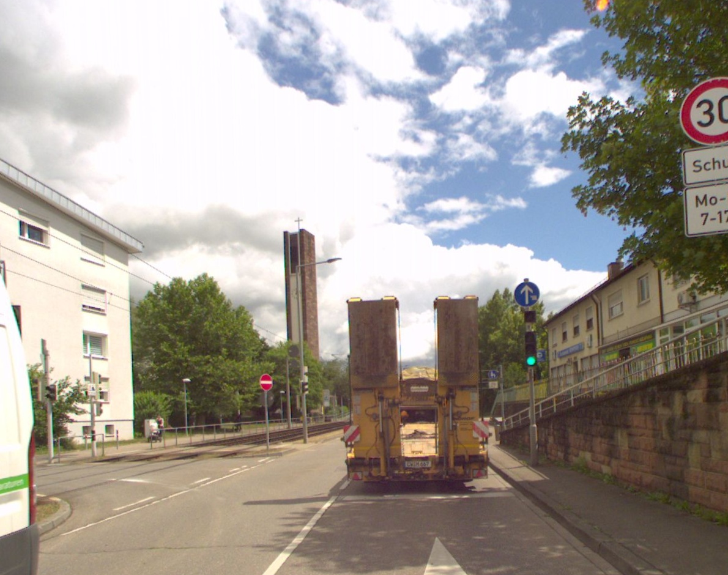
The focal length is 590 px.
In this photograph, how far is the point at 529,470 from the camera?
11904 mm

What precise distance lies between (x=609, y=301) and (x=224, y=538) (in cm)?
3056

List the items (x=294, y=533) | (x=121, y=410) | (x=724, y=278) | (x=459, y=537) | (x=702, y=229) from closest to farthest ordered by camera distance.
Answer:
(x=702, y=229)
(x=459, y=537)
(x=294, y=533)
(x=724, y=278)
(x=121, y=410)

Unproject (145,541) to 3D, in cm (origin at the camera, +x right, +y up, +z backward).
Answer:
(-261, -299, -685)

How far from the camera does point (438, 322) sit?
10226 mm

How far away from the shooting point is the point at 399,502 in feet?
30.3

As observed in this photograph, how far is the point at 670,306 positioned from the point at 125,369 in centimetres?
3117

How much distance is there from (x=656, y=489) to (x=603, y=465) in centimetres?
227

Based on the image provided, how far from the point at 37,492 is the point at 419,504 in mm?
6414

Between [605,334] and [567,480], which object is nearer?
[567,480]

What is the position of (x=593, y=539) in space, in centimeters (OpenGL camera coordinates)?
(241, -258, -570)

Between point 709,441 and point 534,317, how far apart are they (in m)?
64.3

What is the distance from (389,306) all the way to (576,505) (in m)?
4.45

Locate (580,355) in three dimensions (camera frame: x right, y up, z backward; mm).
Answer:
(14517, -4463, -38518)

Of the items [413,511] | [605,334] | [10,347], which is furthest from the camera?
[605,334]

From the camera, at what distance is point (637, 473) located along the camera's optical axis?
27.0ft

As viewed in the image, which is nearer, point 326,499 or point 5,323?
point 5,323

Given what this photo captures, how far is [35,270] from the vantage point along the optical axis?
3977 mm

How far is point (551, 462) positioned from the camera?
1325 cm

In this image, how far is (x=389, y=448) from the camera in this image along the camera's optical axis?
381 inches

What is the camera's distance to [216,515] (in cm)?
849

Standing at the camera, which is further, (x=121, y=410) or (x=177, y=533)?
(x=121, y=410)

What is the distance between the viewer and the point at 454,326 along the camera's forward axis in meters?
10.2
